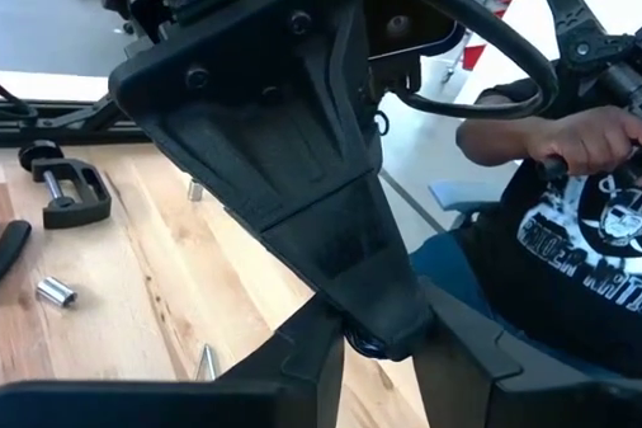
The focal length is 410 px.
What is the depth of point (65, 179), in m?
0.436
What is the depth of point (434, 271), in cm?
84.4
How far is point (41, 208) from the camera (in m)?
0.415
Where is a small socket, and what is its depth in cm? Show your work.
Pixel: (55, 292)
Edge pixels: (38, 284), (73, 301)
Apparent size = √((73 - 38)² + (301 - 284)²) = 39 px
Actual size ≈ 3.2 cm
Distance from the camera = focal length × actual size / apparent size = 410 × 3.2 / 39 = 33.6 cm
